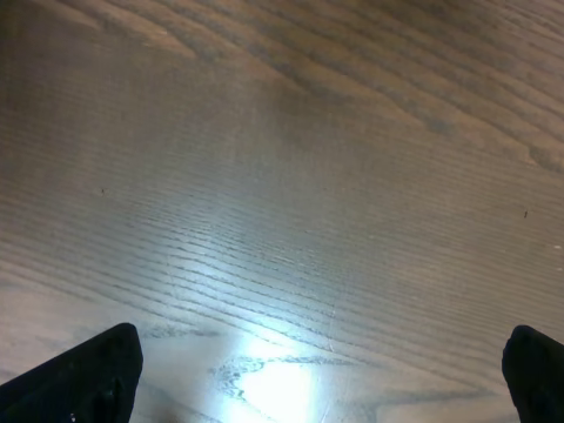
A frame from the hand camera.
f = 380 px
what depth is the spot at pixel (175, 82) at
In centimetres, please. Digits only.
25.8
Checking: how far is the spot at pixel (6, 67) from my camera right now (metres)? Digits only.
0.261
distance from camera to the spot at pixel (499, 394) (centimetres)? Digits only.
28.9
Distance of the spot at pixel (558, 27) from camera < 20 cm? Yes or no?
no
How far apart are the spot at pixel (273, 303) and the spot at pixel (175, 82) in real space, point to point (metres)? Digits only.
0.166
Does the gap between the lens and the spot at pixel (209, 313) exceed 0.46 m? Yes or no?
no
